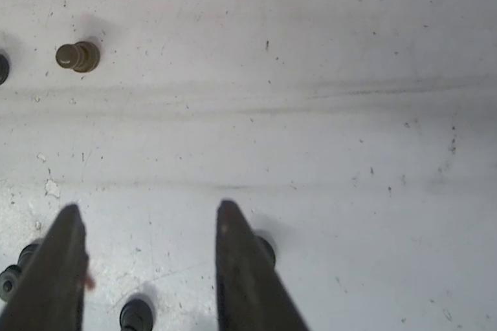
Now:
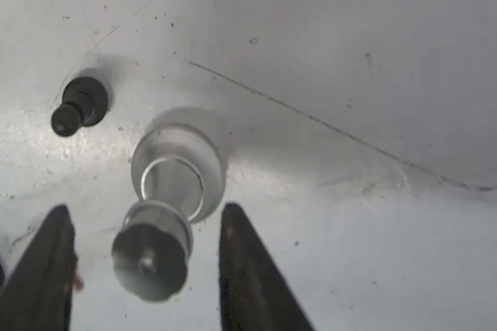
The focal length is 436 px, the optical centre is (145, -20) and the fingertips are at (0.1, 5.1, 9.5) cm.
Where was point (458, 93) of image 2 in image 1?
out of view
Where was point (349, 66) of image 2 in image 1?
out of view
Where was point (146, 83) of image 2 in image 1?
[182, 322]
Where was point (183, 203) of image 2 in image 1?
out of view
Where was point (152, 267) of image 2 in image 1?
out of view
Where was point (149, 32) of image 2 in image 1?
[195, 286]
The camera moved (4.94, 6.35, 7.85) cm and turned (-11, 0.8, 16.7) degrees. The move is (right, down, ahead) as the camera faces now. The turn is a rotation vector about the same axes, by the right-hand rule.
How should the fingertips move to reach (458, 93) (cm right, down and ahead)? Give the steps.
Same point in image 1: out of view, so can't triangulate
Estimated depth ~ 12.0 cm
Right of the camera ~ 8.7 cm
Down from the camera ~ 2.9 cm
From the fingertips = (right, down, depth) - fingertips = (8.7, 2.9, 12.0) - (0.1, 5.1, 9.5) = (8.6, -2.2, 2.5) cm
Between the fingers? no
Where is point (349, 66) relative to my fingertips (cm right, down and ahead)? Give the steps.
Same point in image 1: out of view, so can't triangulate
Estimated depth ~ 12.7 cm
Right of the camera = (x - centre x) * depth / focal length = (349 - 145) * 12.7 / 436 = 5.9 cm
Down from the camera = (y - centre y) * depth / focal length = (66 - (-20)) * 12.7 / 436 = 2.5 cm
From the fingertips = (right, down, depth) - fingertips = (5.9, 2.5, 12.7) - (0.1, 5.1, 9.5) = (5.8, -2.6, 3.2) cm
Between the fingers? no
